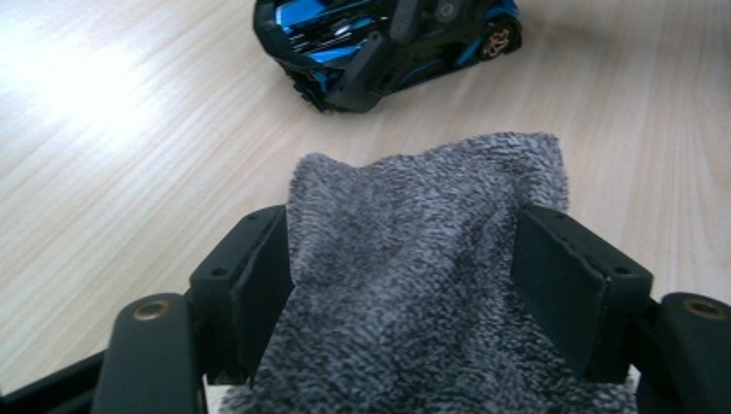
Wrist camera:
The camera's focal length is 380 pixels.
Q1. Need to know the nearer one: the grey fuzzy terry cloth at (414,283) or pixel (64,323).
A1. For the grey fuzzy terry cloth at (414,283) versus pixel (64,323), closer to the camera is the grey fuzzy terry cloth at (414,283).

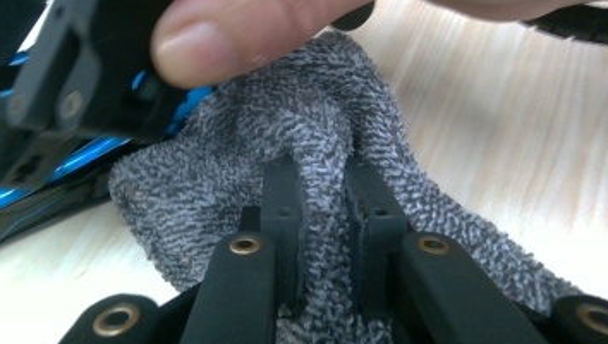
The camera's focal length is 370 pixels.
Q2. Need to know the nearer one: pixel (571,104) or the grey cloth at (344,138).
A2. For pixel (571,104) versus the grey cloth at (344,138), closer to the camera is the grey cloth at (344,138).

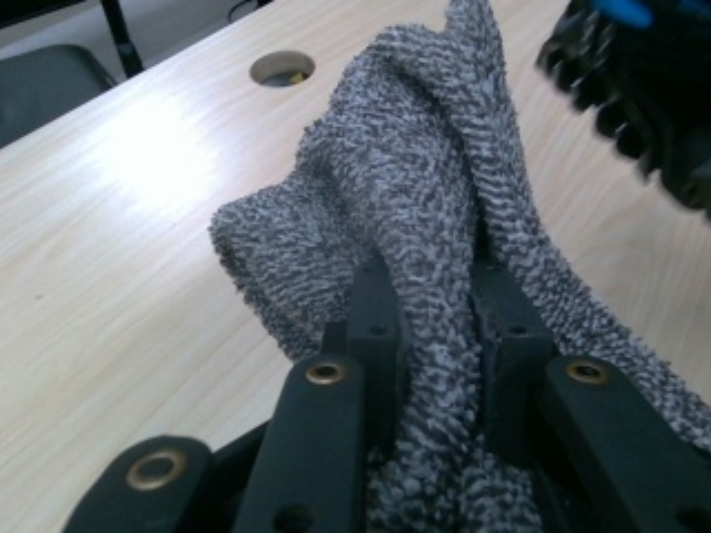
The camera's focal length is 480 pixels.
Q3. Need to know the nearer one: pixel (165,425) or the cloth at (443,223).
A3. For pixel (165,425) versus the cloth at (443,223), closer to the camera is the cloth at (443,223).

